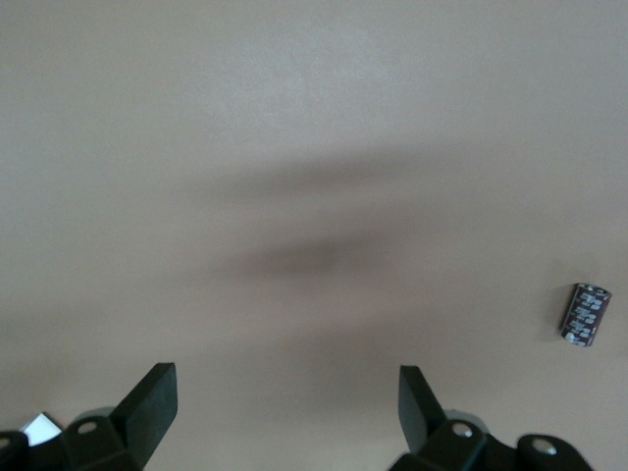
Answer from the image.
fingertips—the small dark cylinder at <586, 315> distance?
Approx. 372 mm

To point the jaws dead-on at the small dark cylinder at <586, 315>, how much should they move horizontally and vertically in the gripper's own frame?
294 mm to the right, then 48 mm down

